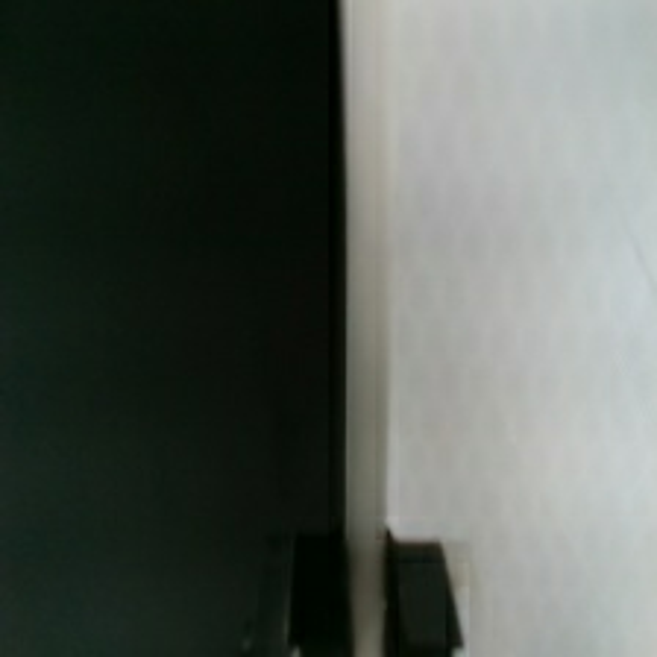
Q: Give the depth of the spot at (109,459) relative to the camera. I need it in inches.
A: About 5.2 inches.
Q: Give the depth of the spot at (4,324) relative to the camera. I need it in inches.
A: About 4.9 inches.
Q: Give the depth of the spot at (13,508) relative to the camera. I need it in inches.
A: About 5.3 inches.
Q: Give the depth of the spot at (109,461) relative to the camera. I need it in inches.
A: About 5.2 inches.
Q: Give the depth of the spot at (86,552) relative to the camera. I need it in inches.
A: About 5.4 inches.
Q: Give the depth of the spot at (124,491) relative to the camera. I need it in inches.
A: About 5.3 inches.
